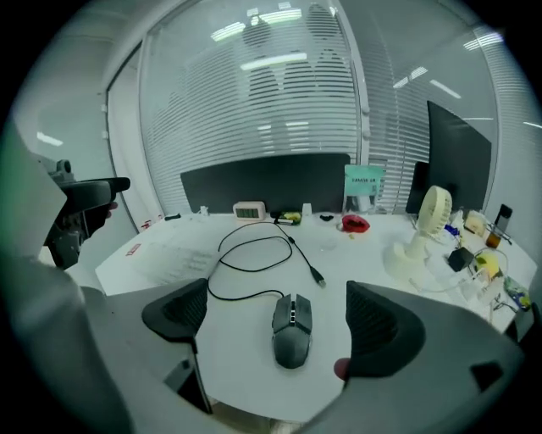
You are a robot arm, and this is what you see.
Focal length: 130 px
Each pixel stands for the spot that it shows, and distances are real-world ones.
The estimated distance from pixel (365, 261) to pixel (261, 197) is 18.4 inches.
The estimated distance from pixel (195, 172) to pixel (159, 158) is 15.3 inches.
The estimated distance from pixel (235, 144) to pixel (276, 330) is 26.1 inches.
